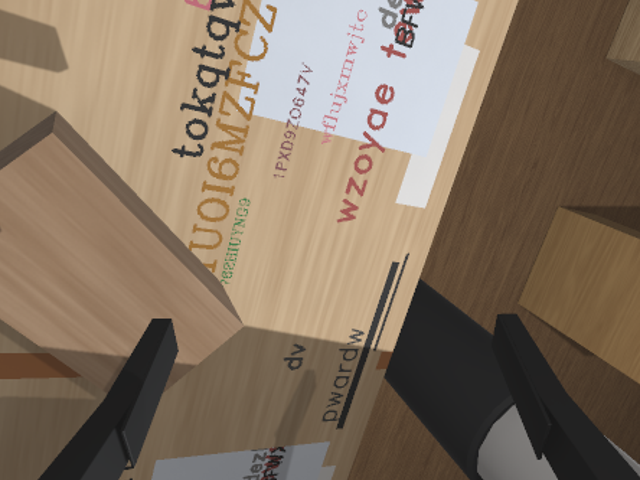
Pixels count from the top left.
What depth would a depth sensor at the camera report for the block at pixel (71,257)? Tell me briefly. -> Approximately 15.8 cm.
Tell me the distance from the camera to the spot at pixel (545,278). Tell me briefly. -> Somewhere near 147.3 cm.
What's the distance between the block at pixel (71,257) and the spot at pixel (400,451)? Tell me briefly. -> approx 161.9 cm
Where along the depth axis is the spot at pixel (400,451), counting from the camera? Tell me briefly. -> Estimated at 159.6 cm.
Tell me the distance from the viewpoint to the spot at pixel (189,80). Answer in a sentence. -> The camera is 18.7 cm from the spot at pixel (189,80).
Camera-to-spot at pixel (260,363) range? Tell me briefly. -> Estimated at 25.2 cm.
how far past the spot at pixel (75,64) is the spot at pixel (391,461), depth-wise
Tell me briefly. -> Around 142.6 cm deeper.
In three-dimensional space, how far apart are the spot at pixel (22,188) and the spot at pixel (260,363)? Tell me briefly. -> Estimated: 14.2 cm.
